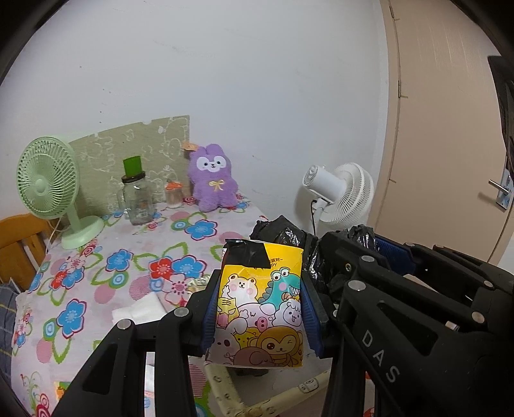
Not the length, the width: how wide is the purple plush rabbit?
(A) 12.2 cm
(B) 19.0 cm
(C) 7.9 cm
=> (A)
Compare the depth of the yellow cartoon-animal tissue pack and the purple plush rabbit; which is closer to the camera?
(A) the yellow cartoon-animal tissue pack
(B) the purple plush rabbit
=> (A)
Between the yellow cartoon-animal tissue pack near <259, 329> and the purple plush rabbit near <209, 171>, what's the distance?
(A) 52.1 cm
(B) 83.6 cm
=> (A)
